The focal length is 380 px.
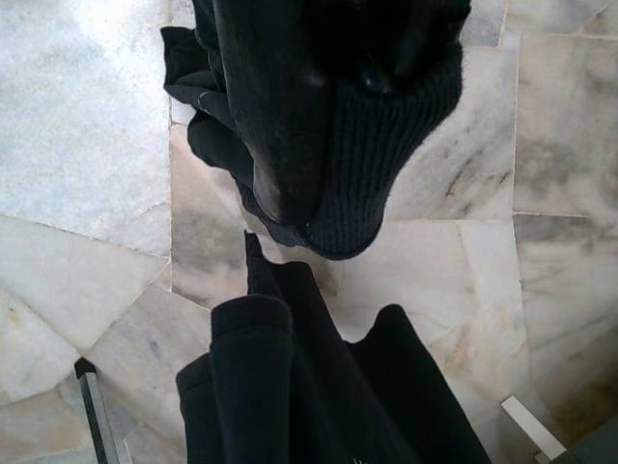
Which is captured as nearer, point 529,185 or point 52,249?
point 52,249

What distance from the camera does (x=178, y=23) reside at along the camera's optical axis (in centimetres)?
57.1

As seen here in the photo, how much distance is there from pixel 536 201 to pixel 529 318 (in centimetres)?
27.6

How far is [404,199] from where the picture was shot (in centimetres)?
72.8

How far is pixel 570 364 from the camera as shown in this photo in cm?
94.2

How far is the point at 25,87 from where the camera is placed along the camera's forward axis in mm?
560

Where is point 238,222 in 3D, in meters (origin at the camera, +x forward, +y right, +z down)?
(0.675, -0.120, -0.018)

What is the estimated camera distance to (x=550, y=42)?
69.7cm

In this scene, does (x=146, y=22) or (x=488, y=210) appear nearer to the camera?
(x=146, y=22)

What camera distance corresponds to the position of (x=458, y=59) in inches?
3.25

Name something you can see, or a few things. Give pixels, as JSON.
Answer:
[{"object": "black knit garment", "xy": [289, 388]}]

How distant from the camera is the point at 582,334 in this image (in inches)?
36.37

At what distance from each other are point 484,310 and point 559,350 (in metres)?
0.255

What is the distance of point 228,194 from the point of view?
65.8cm

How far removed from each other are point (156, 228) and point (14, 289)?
25.2 centimetres

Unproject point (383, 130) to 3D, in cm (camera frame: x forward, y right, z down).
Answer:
(8.7, 1.7, -2.3)

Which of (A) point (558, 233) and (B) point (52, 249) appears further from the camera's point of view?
(A) point (558, 233)

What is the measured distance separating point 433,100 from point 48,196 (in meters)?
0.682
